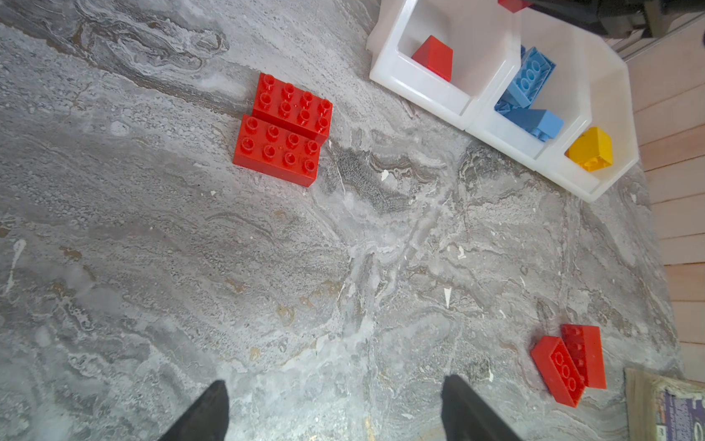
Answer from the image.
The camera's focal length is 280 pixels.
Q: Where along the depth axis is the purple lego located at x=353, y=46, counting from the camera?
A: I can't tell, because I don't see any purple lego.
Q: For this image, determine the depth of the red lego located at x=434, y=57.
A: Its depth is about 302 millimeters.
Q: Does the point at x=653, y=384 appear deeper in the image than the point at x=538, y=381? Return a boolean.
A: True
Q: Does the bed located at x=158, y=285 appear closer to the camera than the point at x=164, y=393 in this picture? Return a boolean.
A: This photo doesn't show any bed.
